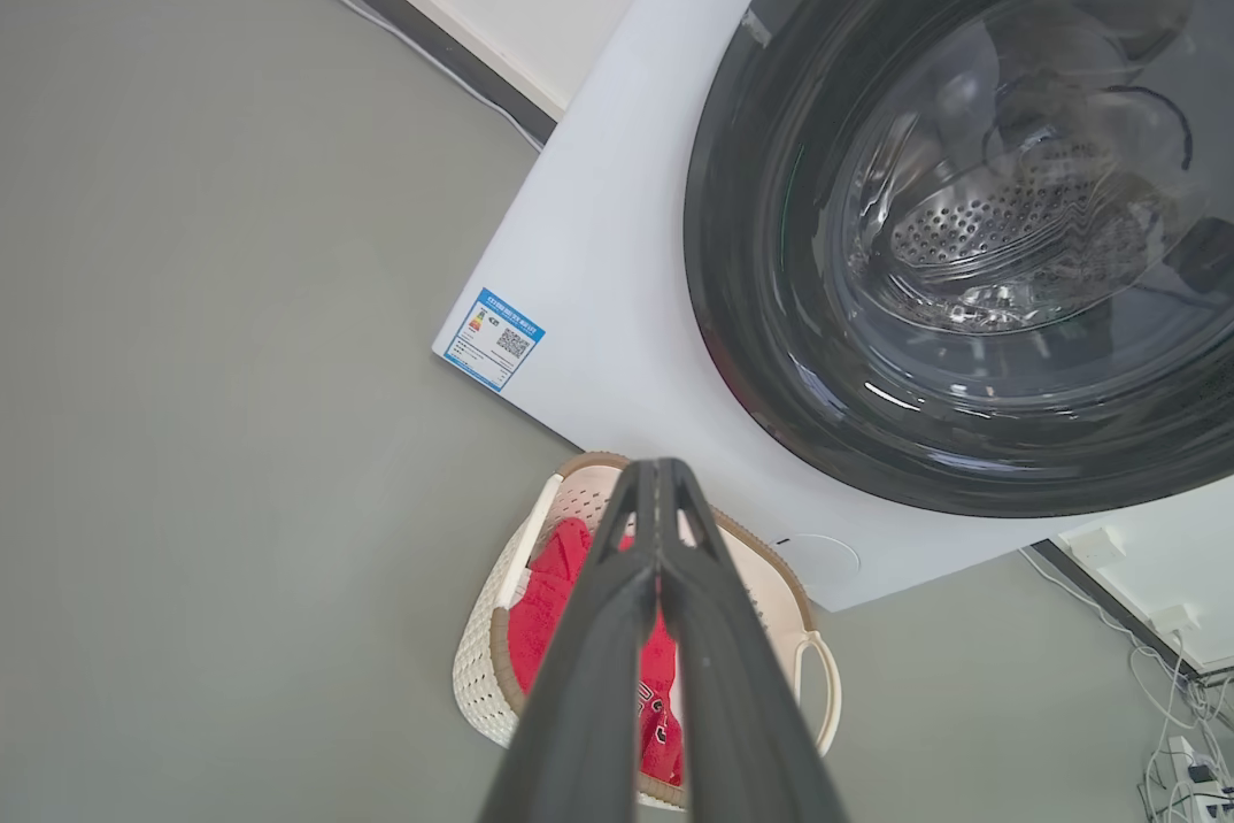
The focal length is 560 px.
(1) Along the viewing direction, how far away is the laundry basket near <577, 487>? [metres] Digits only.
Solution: 0.512
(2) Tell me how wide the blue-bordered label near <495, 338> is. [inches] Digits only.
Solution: 2.7
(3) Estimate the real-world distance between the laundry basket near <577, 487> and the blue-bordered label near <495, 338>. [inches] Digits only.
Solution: 6.9
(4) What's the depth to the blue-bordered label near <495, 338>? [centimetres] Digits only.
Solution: 56.4
